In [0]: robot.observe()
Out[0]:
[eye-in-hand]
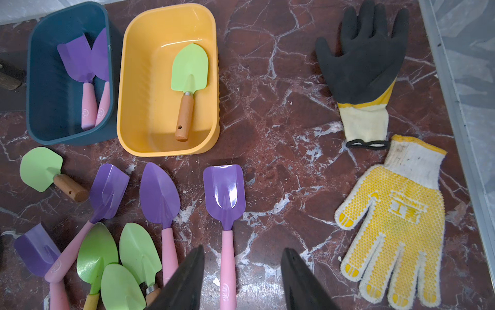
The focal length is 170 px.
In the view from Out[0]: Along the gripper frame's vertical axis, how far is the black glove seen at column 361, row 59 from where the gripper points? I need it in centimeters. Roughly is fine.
up: 9 centimeters

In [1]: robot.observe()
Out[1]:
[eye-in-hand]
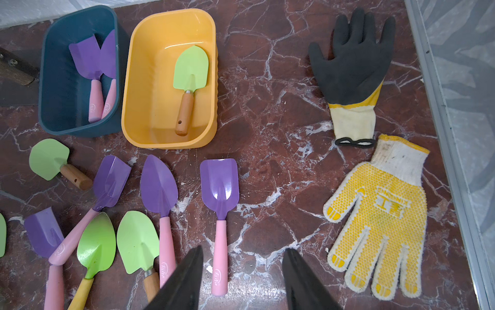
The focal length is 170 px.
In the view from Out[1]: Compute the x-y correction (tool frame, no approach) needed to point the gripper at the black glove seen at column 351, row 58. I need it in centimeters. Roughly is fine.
right: 19 centimeters / up: 9 centimeters

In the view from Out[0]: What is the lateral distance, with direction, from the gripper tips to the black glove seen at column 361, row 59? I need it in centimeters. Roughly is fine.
right: 19 centimeters

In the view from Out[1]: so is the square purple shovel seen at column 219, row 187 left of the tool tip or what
yes

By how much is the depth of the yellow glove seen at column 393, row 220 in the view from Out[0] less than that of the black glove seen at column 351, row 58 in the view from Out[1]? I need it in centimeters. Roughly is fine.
4 centimeters

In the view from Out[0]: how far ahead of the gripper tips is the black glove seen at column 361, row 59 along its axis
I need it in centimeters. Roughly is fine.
26 centimeters

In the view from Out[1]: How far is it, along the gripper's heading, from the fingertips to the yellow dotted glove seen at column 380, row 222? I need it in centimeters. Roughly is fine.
14 centimeters

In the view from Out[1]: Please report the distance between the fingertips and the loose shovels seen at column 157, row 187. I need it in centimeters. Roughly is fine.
29 centimeters

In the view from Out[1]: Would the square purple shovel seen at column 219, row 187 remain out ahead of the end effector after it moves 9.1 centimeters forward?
yes

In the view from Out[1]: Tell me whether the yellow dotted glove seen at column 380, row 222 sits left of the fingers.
no

